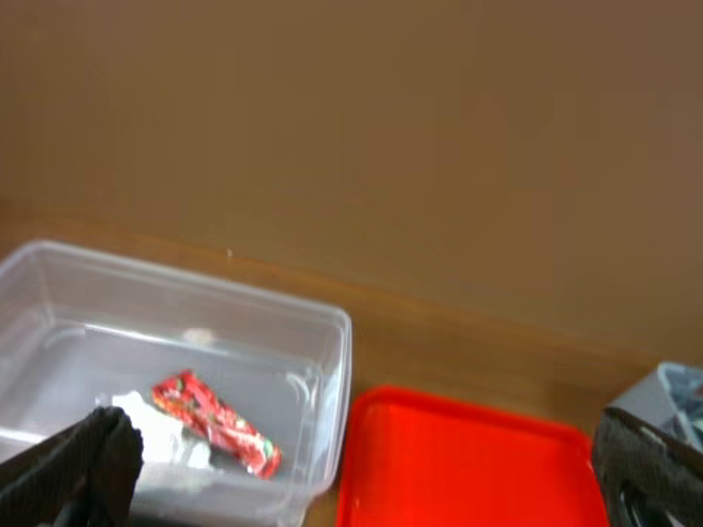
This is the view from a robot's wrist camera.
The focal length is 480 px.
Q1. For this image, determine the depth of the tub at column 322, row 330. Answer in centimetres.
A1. 48 centimetres

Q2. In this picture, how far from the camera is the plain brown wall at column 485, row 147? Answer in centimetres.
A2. 52 centimetres

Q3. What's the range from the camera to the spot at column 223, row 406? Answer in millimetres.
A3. 464 millimetres

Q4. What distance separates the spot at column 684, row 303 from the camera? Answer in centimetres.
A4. 63 centimetres

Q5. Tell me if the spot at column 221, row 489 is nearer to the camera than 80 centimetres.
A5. yes

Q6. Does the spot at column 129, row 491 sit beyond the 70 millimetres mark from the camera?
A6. yes

